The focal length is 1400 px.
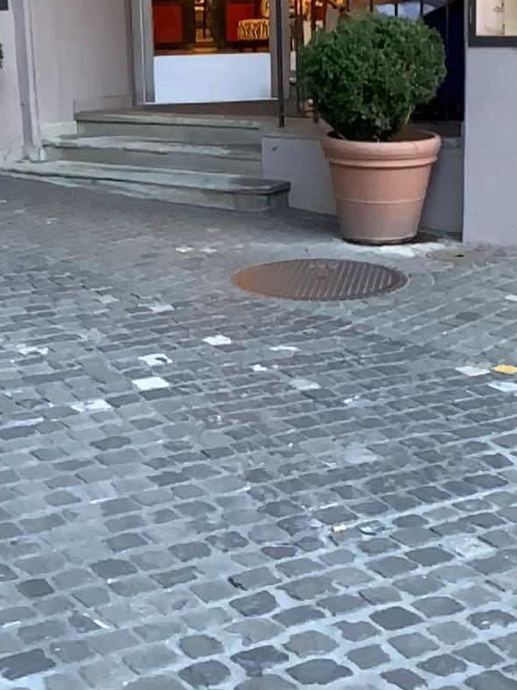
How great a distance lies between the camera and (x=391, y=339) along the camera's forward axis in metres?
4.97

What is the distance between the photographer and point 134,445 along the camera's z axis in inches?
152

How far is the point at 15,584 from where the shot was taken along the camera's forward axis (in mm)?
3024

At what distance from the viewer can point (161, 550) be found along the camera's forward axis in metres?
3.20

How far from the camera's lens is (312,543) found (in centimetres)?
326
